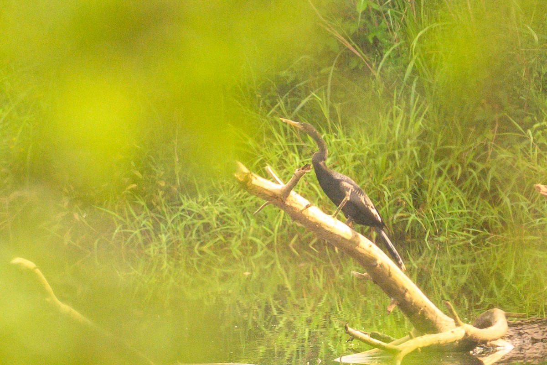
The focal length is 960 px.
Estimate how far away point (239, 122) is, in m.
1.774
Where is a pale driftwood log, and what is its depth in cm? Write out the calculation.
Location: (353, 249)
Edges: (238, 164), (451, 328)
Apparent size = sqrt((451 - 238)^2 + (328 - 164)^2) = 269 px
Physical size ≈ 95.1 cm
Distance from the camera = focal length * physical size / apparent size = 960 * 95.1 / 269 = 339.4 cm
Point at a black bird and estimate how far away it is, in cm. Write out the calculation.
Location: (345, 192)
Edges: (284, 118), (405, 269)
Apparent size = sqrt((405 - 284)^2 + (269 - 118)^2) = 193 px
Physical size ≈ 87.3 cm
Distance from the camera = focal length * physical size / apparent size = 960 * 87.3 / 193 = 434.2 cm
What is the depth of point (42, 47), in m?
1.725
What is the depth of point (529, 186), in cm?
577.8
